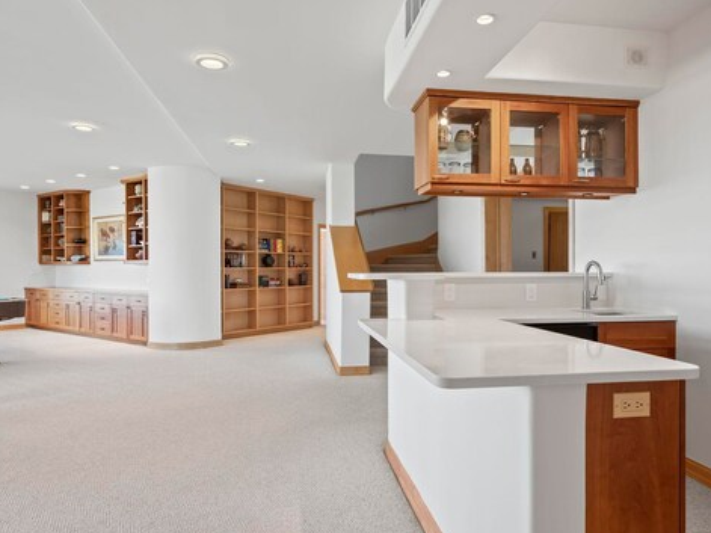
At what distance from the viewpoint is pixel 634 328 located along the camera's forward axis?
8.85 feet

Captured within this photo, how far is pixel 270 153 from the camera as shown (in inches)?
232

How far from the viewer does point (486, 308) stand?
328 cm

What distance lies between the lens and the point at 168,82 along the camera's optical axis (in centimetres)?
362

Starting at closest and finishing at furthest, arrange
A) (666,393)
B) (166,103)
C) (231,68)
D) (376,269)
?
(666,393) → (231,68) → (166,103) → (376,269)

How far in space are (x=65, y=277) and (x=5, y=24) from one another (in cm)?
777

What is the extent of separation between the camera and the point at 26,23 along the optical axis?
2.93 m

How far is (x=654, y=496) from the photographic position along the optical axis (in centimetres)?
126

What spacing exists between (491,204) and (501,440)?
14.6 ft

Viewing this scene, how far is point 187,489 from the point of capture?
262cm

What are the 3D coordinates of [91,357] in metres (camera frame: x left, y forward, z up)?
(3.35, 6.49, -1.16)

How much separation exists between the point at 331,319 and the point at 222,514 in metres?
3.90

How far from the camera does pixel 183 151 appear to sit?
614 centimetres

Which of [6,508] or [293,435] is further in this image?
[293,435]

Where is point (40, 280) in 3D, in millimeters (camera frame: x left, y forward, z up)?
(6001, 9787, -265)

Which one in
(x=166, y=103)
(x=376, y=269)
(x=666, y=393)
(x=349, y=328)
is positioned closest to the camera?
(x=666, y=393)

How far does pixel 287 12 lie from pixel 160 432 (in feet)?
9.27

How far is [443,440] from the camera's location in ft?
6.54

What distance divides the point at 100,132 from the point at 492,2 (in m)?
4.69

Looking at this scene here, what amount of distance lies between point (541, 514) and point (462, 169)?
2.18 metres

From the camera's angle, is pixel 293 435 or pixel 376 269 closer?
pixel 293 435

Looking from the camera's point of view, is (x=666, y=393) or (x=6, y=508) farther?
(x=6, y=508)

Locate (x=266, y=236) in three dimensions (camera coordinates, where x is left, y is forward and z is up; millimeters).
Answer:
(1547, 8785, 526)
